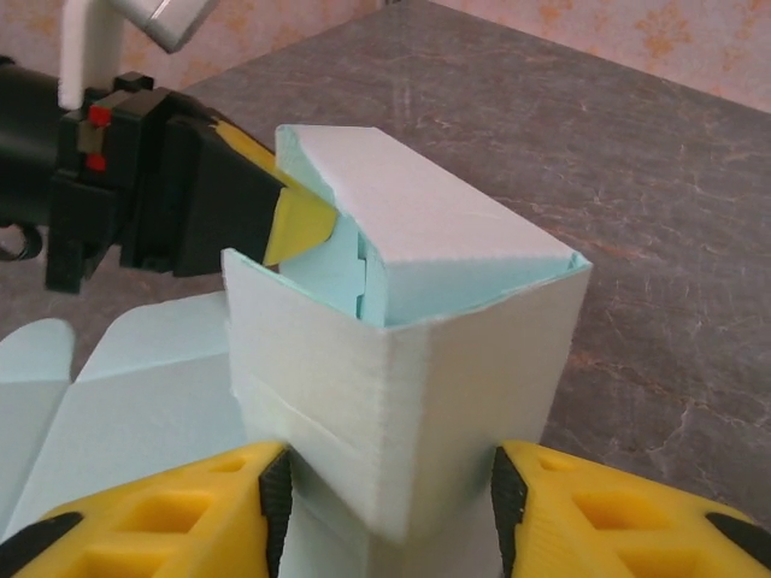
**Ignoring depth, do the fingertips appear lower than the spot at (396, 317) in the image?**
yes

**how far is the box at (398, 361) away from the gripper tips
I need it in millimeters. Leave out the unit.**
35

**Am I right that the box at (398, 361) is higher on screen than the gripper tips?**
yes

